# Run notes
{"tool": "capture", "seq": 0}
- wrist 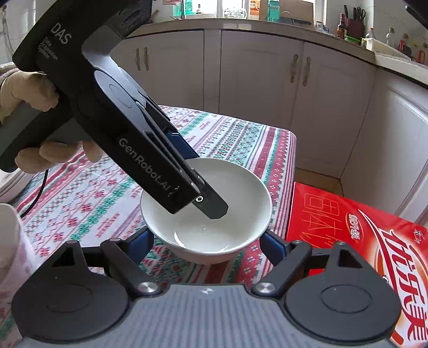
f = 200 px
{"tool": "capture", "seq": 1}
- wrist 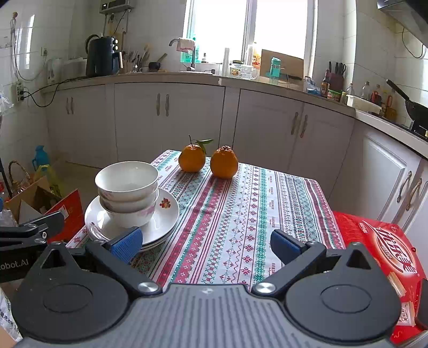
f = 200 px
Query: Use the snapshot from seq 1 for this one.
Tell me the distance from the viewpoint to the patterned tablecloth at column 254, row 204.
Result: 0.485m
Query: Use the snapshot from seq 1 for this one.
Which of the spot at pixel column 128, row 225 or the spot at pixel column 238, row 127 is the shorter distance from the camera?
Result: the spot at pixel column 128, row 225
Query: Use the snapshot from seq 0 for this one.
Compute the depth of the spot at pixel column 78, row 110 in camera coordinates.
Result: 0.069m
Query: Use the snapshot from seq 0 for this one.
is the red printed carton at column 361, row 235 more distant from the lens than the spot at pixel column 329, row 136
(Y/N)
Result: N
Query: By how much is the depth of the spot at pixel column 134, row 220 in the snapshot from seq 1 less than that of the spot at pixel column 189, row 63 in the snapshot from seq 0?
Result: 0.565m
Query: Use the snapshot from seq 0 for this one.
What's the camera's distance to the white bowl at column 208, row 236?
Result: 0.177m
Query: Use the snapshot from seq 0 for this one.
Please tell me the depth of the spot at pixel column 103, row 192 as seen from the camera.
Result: 0.252m
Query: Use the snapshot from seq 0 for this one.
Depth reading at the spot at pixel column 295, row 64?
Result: 0.708m
